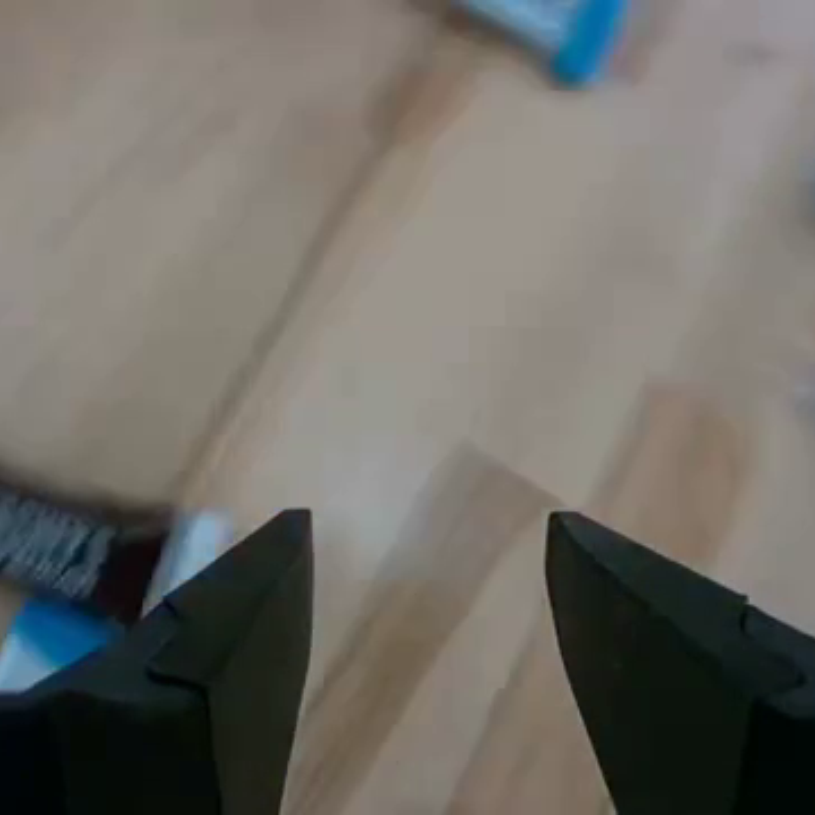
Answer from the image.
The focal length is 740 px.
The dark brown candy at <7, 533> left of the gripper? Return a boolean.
True
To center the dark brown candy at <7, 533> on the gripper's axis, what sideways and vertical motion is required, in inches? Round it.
Left by 4 in and down by 1 in
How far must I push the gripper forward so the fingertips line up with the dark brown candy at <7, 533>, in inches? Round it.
2 in
